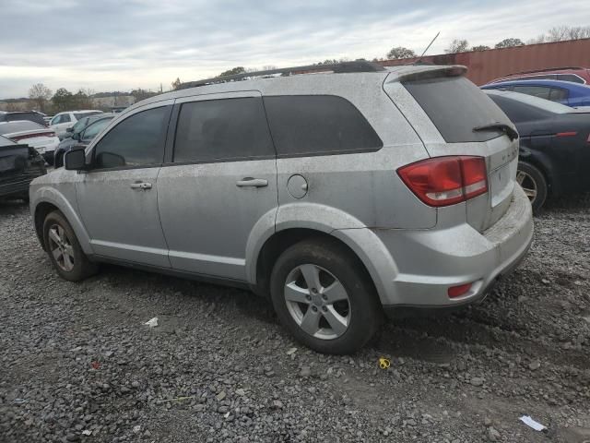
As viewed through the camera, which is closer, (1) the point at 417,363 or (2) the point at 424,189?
(2) the point at 424,189

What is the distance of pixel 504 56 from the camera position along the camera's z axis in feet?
60.9

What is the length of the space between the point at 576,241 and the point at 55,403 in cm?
463

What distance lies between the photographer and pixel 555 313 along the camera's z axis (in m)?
3.41

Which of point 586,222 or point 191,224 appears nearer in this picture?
point 191,224

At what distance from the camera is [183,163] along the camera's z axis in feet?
11.7

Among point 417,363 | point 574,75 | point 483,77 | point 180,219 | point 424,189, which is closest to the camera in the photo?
point 424,189

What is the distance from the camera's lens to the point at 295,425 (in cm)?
254

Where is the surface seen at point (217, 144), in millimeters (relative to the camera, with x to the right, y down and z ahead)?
(-546, -540, 3393)

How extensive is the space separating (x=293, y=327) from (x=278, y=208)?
2.69ft

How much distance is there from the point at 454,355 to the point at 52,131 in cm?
1292

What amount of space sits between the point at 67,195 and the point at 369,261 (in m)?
3.15

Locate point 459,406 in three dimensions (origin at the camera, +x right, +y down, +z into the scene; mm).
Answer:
(879, 987, 2584)

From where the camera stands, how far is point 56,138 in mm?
13234

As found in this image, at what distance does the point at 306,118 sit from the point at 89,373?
2138 mm

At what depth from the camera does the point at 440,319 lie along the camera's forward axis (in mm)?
3455

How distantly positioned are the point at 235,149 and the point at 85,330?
187cm

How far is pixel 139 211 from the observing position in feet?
12.7

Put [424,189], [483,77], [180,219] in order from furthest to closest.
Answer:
[483,77] > [180,219] > [424,189]

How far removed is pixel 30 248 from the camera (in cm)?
620

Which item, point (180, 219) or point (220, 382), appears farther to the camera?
point (180, 219)

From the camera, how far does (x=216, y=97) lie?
11.4 feet

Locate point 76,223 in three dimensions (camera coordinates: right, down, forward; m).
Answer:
(-2.04, 0.02, 4.52)
